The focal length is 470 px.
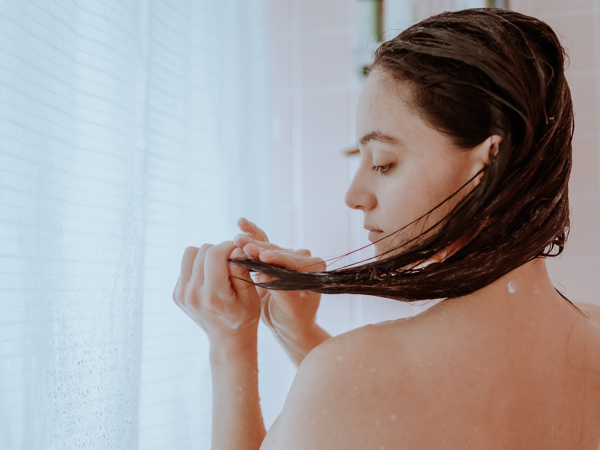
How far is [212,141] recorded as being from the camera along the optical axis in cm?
104

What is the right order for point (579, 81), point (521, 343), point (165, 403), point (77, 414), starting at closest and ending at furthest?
point (521, 343)
point (77, 414)
point (165, 403)
point (579, 81)

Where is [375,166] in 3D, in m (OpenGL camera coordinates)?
(0.09, 0.07, -0.55)

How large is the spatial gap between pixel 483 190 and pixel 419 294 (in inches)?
5.6

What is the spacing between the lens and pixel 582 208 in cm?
125

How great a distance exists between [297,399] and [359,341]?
84 mm

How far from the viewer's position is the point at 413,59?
0.53m

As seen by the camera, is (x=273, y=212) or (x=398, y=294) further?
(x=273, y=212)

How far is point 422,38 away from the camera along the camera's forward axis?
1.76 feet

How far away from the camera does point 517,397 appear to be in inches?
18.8

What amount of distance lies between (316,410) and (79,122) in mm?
448

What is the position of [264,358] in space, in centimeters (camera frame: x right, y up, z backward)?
(-10, -37, -129)

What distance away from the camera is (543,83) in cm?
49

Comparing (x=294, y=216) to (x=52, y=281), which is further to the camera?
(x=294, y=216)

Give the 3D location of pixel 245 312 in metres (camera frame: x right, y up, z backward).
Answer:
(-0.07, -0.12, -0.63)

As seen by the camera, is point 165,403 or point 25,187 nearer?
point 25,187

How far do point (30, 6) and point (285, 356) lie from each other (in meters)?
1.11

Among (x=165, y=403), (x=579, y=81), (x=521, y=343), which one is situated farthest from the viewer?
(x=579, y=81)

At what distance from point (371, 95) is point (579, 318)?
372mm

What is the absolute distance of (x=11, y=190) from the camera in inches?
19.3

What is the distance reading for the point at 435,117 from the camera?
0.50 meters

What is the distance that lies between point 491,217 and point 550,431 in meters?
0.24

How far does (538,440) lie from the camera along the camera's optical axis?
19.7 inches
